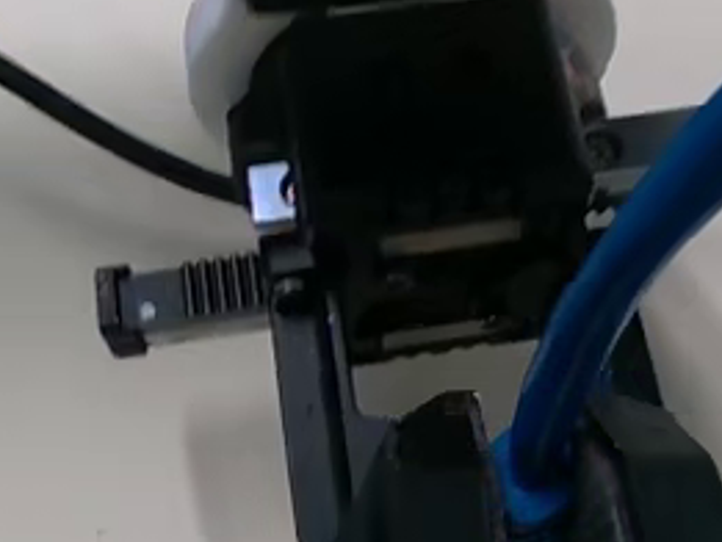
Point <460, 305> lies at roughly 14cm from the camera.
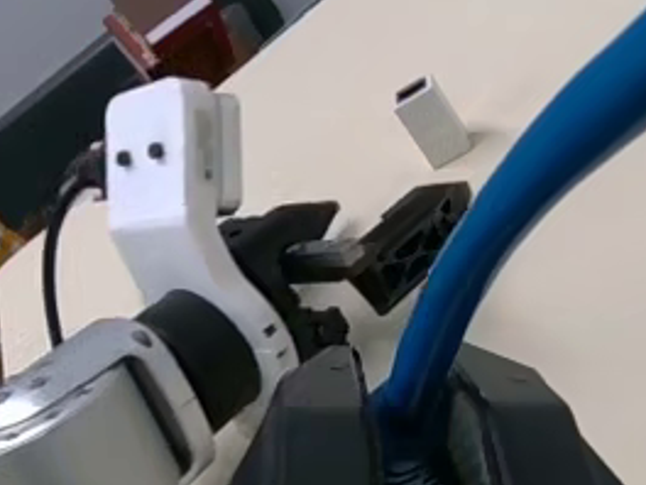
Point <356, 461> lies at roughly 7cm from the camera.
